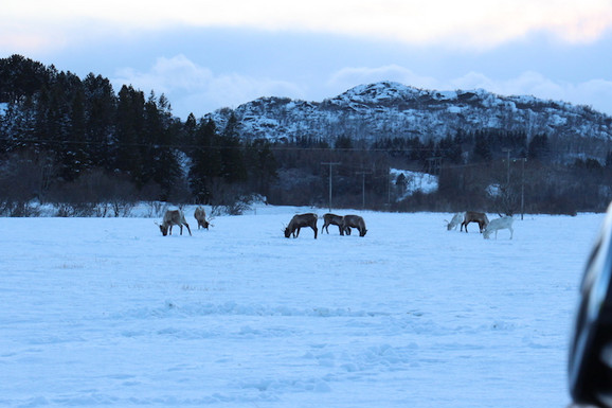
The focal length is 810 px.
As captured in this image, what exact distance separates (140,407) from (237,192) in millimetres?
71214

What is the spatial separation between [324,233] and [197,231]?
599 centimetres

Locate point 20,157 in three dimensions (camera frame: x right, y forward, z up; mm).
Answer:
(-24560, 70878, 4028)

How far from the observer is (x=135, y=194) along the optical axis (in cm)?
7482

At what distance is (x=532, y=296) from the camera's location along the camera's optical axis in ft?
41.9

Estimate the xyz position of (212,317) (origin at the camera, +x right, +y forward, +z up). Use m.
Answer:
(-1.19, 10.34, -1.44)

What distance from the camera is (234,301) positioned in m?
11.8

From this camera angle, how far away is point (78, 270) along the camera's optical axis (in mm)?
17655

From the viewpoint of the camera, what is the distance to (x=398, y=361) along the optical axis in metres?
7.24

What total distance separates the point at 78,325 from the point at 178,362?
295 cm

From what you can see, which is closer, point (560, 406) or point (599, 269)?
point (599, 269)

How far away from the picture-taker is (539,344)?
8062mm

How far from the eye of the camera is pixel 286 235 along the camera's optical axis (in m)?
32.5

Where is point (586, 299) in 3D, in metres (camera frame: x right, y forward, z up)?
(0.52, 1.48, -0.18)

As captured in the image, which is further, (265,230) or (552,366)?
(265,230)

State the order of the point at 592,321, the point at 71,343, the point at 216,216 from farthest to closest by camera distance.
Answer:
the point at 216,216 > the point at 71,343 > the point at 592,321

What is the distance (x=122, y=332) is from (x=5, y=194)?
55610mm

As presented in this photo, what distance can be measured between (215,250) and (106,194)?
142ft

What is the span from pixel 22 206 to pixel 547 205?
44.8 meters

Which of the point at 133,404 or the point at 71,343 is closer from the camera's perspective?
the point at 133,404

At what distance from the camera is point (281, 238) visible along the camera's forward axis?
1262 inches

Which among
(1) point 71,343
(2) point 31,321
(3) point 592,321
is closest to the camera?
(3) point 592,321

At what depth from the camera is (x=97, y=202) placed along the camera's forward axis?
63.8 meters
